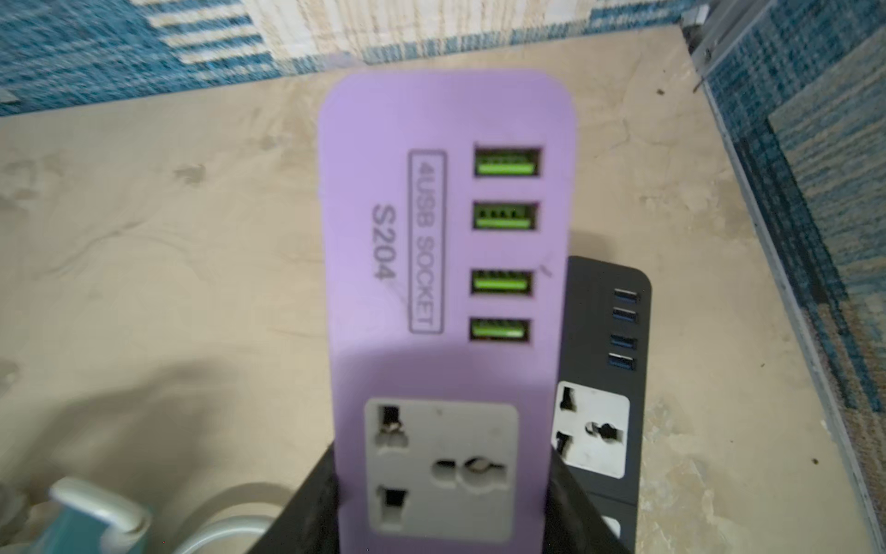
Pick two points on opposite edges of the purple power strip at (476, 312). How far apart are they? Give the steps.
Actual size ≈ 4.6 cm
Opposite edges: (327, 312), (561, 312)
Size in the image = 561 − 327 = 234 px
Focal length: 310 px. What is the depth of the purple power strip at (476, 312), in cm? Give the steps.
Distance = focal length × actual size / size in the image = 310 × 4.6 / 234 = 6.1 cm
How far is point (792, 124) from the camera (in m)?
0.22
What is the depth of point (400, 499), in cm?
6.9
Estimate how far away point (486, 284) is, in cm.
6.0
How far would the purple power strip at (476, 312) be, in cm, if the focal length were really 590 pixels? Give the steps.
Distance = focal length × actual size / size in the image = 590 × 4.6 / 234 = 11.6 cm
